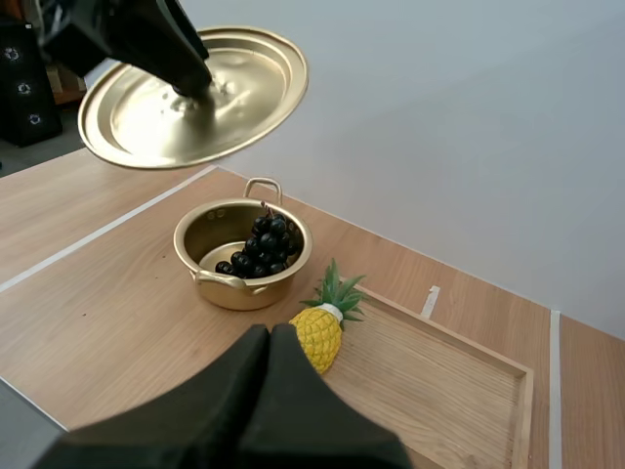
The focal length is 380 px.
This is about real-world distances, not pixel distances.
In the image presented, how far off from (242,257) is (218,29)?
245 mm

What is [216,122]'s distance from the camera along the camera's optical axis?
267mm

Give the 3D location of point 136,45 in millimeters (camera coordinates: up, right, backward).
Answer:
(110, -102, -213)

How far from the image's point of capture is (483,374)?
43.0 centimetres

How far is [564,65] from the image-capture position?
391 mm

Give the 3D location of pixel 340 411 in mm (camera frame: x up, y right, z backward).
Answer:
(-29, 4, -64)

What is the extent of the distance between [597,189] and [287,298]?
39.2cm

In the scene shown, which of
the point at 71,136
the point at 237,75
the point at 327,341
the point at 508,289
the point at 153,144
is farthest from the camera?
the point at 71,136

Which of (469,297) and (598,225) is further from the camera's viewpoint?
(469,297)

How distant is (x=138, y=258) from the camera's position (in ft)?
1.662

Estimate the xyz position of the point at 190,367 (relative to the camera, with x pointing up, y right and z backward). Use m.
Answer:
(-0.136, -0.130, -0.396)

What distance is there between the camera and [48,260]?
48.1cm

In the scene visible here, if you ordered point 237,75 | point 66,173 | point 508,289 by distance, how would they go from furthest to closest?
point 66,173 > point 508,289 > point 237,75

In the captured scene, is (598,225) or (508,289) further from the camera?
(508,289)

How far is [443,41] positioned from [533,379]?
1.346 feet

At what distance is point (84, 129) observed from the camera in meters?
0.266

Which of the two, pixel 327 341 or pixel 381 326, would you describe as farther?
pixel 381 326

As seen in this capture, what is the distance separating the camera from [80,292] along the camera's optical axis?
1.473ft

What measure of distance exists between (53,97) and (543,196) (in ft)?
8.264

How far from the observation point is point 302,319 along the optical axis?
1.272 ft

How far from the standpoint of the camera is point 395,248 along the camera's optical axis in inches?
23.70

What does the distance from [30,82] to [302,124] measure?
214.6 centimetres

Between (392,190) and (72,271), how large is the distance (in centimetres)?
44.6
